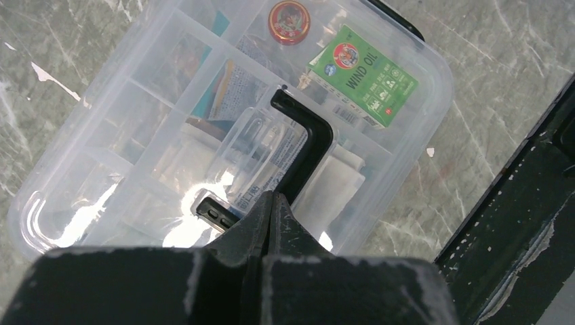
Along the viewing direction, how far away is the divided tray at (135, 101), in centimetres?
15.3 cm.
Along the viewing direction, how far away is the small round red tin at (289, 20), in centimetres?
16.3 cm.
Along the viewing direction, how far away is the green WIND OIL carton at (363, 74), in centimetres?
16.8 cm.
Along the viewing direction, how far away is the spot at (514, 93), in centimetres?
30.4 cm.
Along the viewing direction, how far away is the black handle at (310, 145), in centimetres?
15.6 cm.
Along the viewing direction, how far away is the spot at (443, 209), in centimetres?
30.0 cm.
